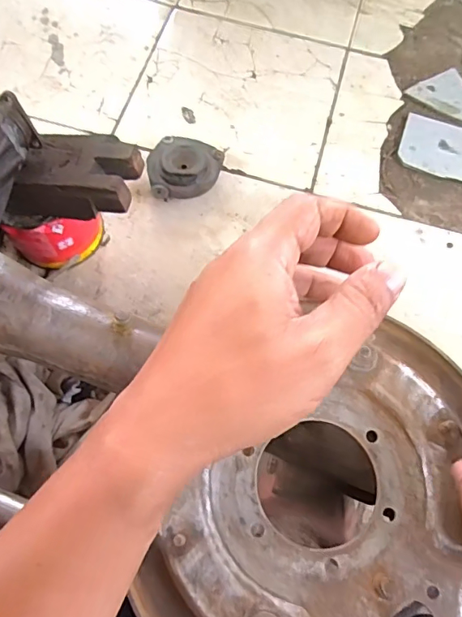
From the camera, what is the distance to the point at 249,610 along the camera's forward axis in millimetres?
326

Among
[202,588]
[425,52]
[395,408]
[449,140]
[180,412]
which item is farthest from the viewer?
[425,52]

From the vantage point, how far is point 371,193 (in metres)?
0.912

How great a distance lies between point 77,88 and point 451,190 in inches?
30.19

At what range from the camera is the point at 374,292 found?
0.197 metres

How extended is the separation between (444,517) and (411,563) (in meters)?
0.041

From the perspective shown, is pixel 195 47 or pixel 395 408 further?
pixel 195 47

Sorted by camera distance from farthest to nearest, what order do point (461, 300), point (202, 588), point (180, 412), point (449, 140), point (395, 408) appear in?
point (449, 140)
point (461, 300)
point (395, 408)
point (202, 588)
point (180, 412)

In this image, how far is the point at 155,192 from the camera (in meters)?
0.851

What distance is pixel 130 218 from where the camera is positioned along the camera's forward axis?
33.54 inches

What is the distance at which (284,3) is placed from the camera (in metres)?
1.075

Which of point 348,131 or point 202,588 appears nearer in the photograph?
point 202,588

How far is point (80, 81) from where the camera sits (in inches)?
38.06

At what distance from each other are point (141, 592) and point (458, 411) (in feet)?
0.922

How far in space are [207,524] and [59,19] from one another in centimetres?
109.1

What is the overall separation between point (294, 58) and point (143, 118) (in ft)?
1.177

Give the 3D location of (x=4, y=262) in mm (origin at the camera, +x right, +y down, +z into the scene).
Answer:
(-214, -43, 450)

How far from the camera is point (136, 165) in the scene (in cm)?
64.9

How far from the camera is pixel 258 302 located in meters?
0.177

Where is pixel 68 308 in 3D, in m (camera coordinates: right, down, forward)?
(-0.150, 0.000, 0.439)

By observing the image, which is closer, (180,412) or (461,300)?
(180,412)

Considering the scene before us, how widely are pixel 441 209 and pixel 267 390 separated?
848 mm

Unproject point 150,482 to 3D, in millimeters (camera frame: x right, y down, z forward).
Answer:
(-29, 62, 169)
